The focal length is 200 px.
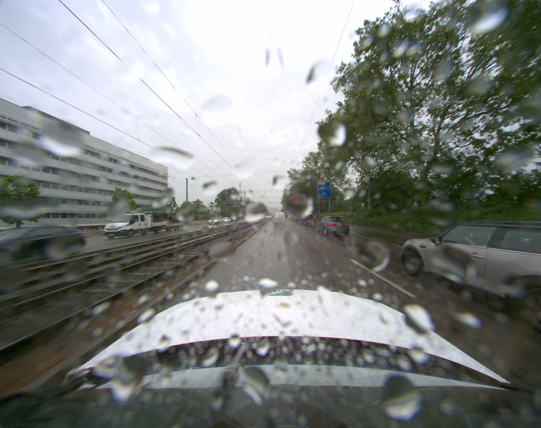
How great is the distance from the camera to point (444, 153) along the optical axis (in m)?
13.3

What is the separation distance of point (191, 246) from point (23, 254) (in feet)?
20.4

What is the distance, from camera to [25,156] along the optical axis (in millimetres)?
42009

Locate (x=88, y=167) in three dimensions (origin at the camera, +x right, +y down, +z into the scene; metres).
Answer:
(-50.95, -12.34, 55.52)

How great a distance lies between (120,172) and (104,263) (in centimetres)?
7515

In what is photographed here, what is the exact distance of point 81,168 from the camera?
176ft

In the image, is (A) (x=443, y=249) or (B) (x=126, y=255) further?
(B) (x=126, y=255)

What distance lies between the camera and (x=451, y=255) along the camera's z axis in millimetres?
3878

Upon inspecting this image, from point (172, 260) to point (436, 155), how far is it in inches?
665

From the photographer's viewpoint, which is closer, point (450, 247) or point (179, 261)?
point (450, 247)

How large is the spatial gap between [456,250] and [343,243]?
10.0 m

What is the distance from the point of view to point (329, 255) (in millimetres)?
7388

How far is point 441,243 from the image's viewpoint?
13.8ft

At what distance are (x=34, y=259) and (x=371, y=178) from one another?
28.7m

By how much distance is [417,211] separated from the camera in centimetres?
1529

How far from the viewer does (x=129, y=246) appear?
1212cm

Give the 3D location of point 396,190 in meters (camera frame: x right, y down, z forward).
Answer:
(13.18, -2.42, 21.93)

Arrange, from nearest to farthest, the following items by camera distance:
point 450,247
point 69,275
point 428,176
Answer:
point 450,247
point 69,275
point 428,176

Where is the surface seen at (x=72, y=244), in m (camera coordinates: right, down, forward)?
(-9.83, 1.54, 9.89)

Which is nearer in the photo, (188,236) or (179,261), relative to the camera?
(179,261)

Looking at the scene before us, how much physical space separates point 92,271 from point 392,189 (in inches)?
929

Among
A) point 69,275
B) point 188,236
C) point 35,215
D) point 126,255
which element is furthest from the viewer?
point 35,215

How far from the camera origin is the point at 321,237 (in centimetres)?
1329
